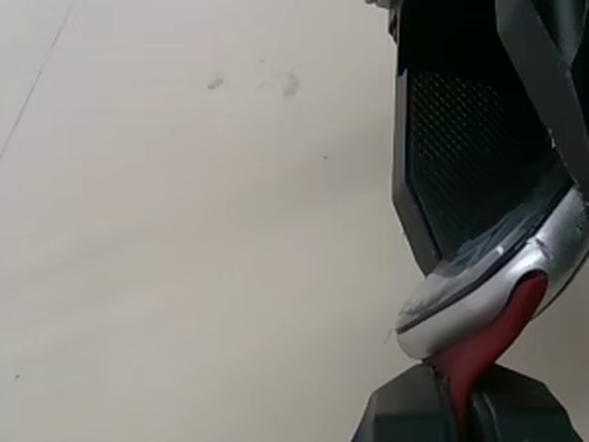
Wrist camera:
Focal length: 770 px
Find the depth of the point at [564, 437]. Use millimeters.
68
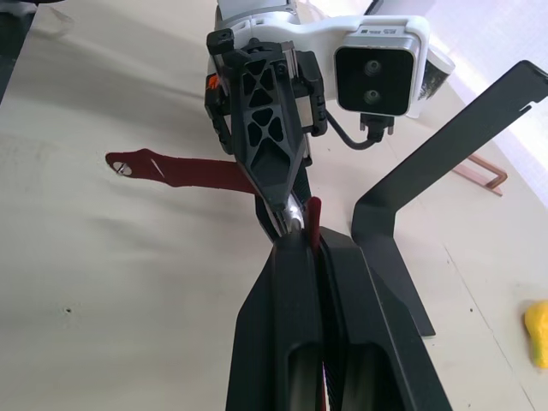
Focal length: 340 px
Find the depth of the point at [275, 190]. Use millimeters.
127
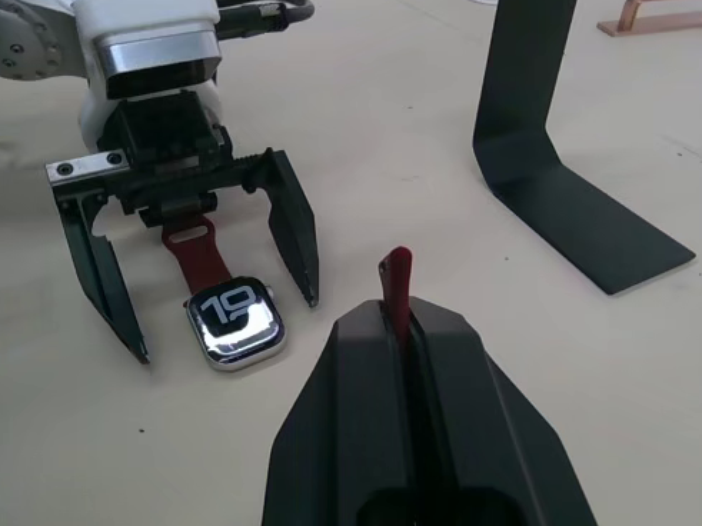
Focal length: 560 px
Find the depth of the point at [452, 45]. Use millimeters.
478
